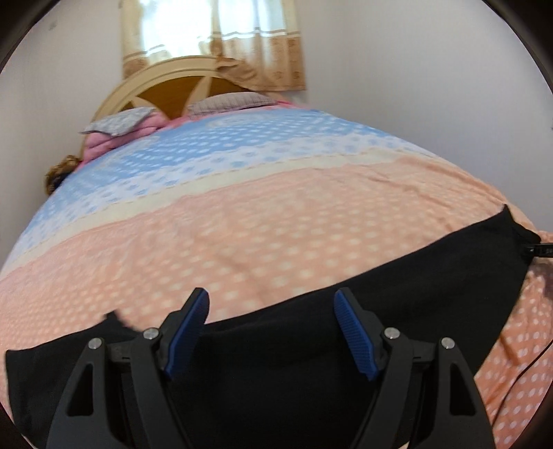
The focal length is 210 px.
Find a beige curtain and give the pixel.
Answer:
(242, 41)

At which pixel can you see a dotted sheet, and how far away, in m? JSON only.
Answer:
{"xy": [242, 225], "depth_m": 0.243}

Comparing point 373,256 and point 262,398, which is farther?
point 373,256

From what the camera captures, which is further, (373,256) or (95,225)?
(95,225)

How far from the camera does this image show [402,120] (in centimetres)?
111.2

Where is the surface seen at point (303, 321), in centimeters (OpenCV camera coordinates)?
(1.8, 4.8, 11.2)

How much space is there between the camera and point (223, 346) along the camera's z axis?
110 mm

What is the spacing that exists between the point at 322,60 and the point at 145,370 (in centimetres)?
218.2

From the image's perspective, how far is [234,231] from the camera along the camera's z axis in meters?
0.234

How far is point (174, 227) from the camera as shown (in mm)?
269

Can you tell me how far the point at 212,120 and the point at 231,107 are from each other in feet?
1.107

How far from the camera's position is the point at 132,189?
1.310ft

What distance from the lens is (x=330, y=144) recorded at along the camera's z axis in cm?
50.1

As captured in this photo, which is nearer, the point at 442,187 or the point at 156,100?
the point at 442,187

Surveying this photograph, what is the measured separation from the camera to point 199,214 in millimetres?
282

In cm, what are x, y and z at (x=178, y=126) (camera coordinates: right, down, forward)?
(-51.9, -62.3, 100.5)

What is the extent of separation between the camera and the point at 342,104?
1619 millimetres

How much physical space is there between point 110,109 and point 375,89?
2.083 metres

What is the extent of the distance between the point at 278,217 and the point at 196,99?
1.602m
